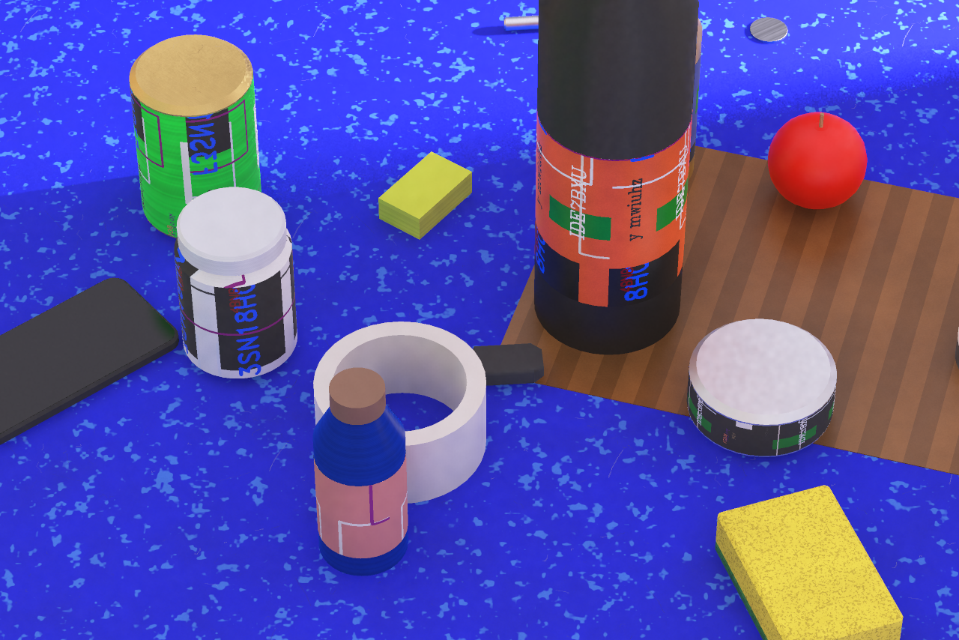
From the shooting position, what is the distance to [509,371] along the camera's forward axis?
181.0 centimetres

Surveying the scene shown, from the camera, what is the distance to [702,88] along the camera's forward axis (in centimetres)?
200.8

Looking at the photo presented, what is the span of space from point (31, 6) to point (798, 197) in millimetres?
538

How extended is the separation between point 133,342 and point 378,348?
15.4 centimetres

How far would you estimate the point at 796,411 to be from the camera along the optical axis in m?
1.76

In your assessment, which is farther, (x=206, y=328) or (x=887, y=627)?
(x=206, y=328)

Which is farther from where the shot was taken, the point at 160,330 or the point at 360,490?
the point at 160,330

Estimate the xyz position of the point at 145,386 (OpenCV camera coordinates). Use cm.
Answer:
(-19.6, 3.9, 181.9)

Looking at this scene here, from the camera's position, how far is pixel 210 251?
175.5 centimetres

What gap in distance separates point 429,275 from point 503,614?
0.886 ft

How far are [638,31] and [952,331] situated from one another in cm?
31.2

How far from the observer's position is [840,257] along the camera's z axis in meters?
1.90

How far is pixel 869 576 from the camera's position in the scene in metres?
1.68

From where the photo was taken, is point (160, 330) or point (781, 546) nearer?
point (781, 546)

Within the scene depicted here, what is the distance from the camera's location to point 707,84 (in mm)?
2011

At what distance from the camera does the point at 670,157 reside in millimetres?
1742

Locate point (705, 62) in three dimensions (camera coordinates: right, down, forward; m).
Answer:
(0.148, -0.168, 2.027)
